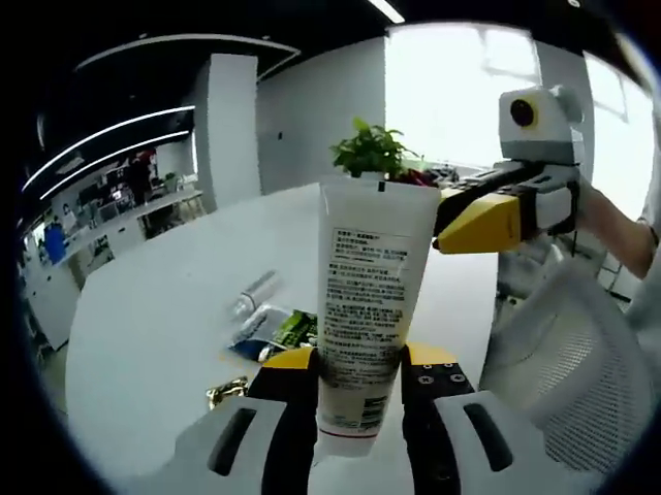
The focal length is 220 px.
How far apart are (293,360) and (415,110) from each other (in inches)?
99.00

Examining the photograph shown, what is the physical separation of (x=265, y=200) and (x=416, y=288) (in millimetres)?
1111

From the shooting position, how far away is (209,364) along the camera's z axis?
0.746ft

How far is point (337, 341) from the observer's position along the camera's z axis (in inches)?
3.53

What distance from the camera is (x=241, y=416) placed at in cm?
4.9

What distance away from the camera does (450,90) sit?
162.7 centimetres

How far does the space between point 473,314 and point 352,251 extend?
1.065ft

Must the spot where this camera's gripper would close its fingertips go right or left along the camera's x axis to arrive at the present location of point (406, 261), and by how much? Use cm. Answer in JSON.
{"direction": "right", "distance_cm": 2.2}

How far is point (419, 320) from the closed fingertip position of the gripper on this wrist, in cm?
22.3

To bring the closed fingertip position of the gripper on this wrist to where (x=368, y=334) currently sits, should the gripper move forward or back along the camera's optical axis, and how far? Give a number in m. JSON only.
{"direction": "back", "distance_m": 0.036}

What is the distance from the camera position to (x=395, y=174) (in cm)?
97.5

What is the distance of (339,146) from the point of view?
37.34 inches

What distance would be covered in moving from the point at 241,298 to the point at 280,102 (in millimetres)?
3314

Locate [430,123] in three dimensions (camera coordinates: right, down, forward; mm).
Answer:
(815, -1383, 1904)

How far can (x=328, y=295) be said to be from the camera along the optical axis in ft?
0.28

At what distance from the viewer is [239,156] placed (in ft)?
7.46

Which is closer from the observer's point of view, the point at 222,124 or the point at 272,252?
the point at 272,252

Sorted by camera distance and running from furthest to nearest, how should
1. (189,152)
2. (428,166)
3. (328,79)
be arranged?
(189,152)
(328,79)
(428,166)

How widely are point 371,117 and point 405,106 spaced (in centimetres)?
40.9

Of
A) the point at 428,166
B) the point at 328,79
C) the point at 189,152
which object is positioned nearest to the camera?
the point at 428,166

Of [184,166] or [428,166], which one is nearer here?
[428,166]

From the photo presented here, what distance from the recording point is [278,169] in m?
3.00

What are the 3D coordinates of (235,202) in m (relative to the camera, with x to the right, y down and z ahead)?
(-1.509, -0.669, 2.485)

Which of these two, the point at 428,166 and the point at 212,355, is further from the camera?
the point at 428,166

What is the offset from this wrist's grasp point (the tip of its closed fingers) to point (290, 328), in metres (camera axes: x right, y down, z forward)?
(-0.088, 0.058, 0.173)

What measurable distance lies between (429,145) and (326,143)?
1258mm

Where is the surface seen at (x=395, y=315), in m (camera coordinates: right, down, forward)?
(0.017, 0.025, 0.086)
